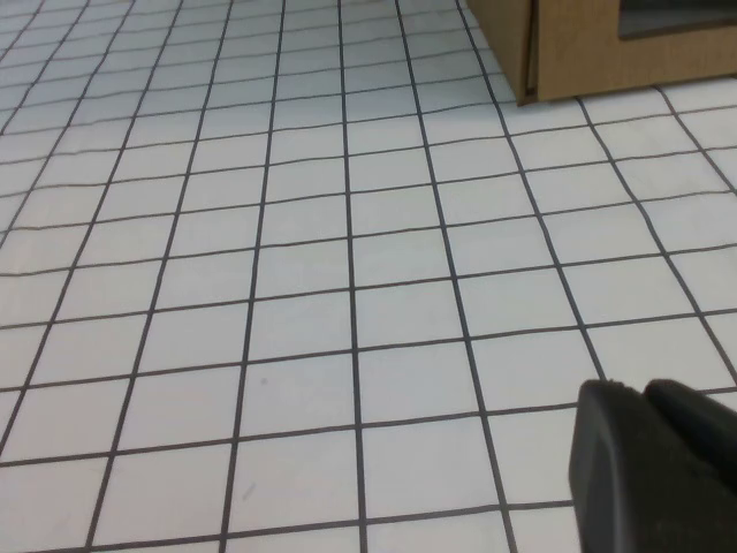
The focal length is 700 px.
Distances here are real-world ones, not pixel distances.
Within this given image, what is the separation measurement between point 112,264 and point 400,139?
7.12 inches

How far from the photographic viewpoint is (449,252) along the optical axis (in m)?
0.34

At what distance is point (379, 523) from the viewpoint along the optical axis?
23.9cm

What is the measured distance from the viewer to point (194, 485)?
0.26 m

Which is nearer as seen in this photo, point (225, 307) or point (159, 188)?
point (225, 307)

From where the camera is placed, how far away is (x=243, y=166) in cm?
41.9

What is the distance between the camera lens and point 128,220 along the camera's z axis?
39.0cm

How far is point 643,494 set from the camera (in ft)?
0.24

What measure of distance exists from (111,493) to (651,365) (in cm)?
21.2

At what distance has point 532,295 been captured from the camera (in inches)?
12.25

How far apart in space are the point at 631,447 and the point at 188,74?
49.8cm

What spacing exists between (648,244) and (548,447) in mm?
127

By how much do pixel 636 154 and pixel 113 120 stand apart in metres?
0.34

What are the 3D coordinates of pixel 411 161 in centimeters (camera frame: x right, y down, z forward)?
(2.9, -7.2, 40.3)

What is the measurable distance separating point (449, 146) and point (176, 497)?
25.2cm

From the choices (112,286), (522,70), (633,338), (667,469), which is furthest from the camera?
(522,70)

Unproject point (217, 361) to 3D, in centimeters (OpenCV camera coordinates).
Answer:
(-6.3, 3.3, 30.3)

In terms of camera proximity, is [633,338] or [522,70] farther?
[522,70]

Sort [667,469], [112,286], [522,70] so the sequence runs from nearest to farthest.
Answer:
[667,469] → [112,286] → [522,70]

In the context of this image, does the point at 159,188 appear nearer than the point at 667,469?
No

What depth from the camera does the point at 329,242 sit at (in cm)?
35.5

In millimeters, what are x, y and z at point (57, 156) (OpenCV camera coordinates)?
(-195, -83, 452)

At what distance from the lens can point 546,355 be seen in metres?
0.28
